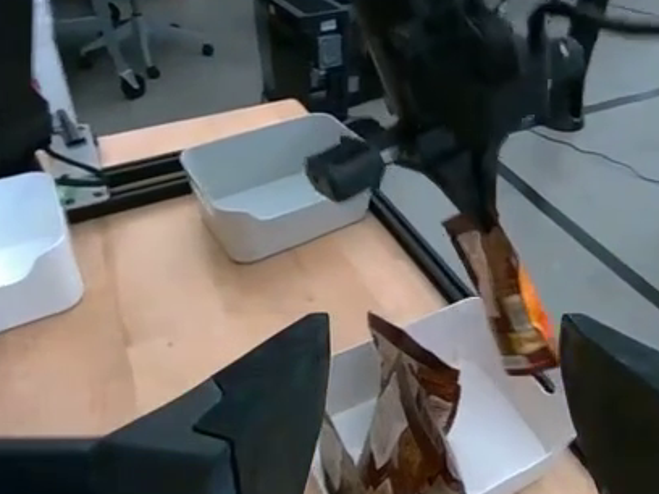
| camera-to-brown packet located at (519, 323) distance | 34.6 cm |
| the brown packet located at (519, 323) lateral offset from jaws | right: 7.2 cm |
